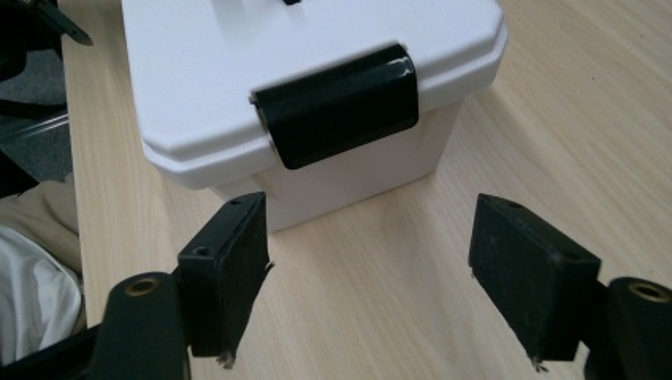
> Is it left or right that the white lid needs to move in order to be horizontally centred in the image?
Right.
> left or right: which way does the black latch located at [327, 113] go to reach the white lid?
Left.
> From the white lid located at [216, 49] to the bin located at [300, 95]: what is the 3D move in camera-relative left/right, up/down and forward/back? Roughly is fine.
Right 4 cm, down 3 cm, back 1 cm.
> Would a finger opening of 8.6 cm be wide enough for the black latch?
Yes.
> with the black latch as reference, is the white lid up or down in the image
Up.
